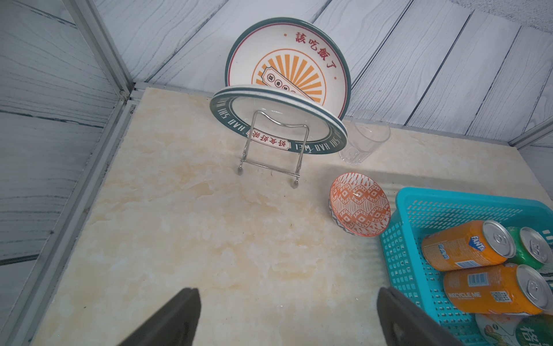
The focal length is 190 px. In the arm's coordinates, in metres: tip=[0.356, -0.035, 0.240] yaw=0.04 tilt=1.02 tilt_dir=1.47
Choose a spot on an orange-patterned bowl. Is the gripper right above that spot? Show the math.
Orange-patterned bowl: at (358, 203)
Spot straight below the gripper: (248, 300)
Offset right in the image ≈ 0.202 m
Offset up in the image ≈ 0.157 m
Image right, in the arm's axes = (cos(yaw), sin(yaw)) = (cos(0.04), sin(0.04)) = (0.999, 0.040)
Image up, in the arm's axes = (-sin(yaw), cos(yaw)) = (-0.040, 0.999)
Move = offset right × image right + offset up × image up = 0.202 × (0.999, 0.040) + 0.157 × (-0.040, 0.999) = (0.196, 0.165) m
Goal = tip + move = (0.356, -0.035) + (0.196, 0.165) = (0.552, 0.130) m
Length of the move = √(0.196² + 0.165²) = 0.256 m
Lined up (within 0.02 m)? 0.256 ≥ 0.02, so no
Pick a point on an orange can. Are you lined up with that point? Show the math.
Orange can: at (475, 244)
Spot straight below the gripper: (248, 300)
Offset right in the image ≈ 0.327 m
Offset up in the image ≈ 0.068 m
Image right, in the arm's axes = (cos(yaw), sin(yaw)) = (cos(0.04), sin(0.04)) = (0.999, 0.040)
Image up, in the arm's axes = (-sin(yaw), cos(yaw)) = (-0.040, 0.999)
Move = offset right × image right + offset up × image up = 0.327 × (0.999, 0.040) + 0.068 × (-0.040, 0.999) = (0.324, 0.081) m
Goal = tip + move = (0.356, -0.035) + (0.324, 0.081) = (0.680, 0.046) m
Length of the move = √(0.324² + 0.081²) = 0.334 m
Lined up (within 0.02 m)? 0.334 ≥ 0.02, so no
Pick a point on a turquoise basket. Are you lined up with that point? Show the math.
Turquoise basket: at (429, 210)
Spot straight below the gripper: (248, 300)
Offset right in the image ≈ 0.306 m
Offset up in the image ≈ 0.131 m
Image right, in the arm's axes = (cos(yaw), sin(yaw)) = (cos(0.04), sin(0.04)) = (0.999, 0.040)
Image up, in the arm's axes = (-sin(yaw), cos(yaw)) = (-0.040, 0.999)
Move = offset right × image right + offset up × image up = 0.306 × (0.999, 0.040) + 0.131 × (-0.040, 0.999) = (0.300, 0.143) m
Goal = tip + move = (0.356, -0.035) + (0.300, 0.143) = (0.656, 0.108) m
Length of the move = √(0.300² + 0.143²) = 0.332 m
Lined up (within 0.02 m)? 0.332 ≥ 0.02, so no
